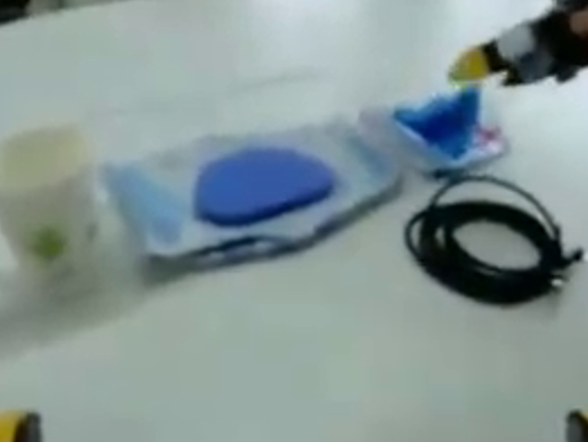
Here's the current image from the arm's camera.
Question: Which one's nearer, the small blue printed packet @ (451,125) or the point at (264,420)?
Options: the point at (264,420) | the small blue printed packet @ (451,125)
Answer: the point at (264,420)

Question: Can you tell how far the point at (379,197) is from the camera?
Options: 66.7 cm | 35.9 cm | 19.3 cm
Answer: 35.9 cm

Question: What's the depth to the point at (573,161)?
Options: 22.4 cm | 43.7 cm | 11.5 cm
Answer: 43.7 cm

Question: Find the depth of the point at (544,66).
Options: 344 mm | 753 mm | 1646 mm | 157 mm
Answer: 344 mm

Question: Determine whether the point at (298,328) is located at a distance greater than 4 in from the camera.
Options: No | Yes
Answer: Yes

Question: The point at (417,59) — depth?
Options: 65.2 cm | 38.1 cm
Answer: 65.2 cm

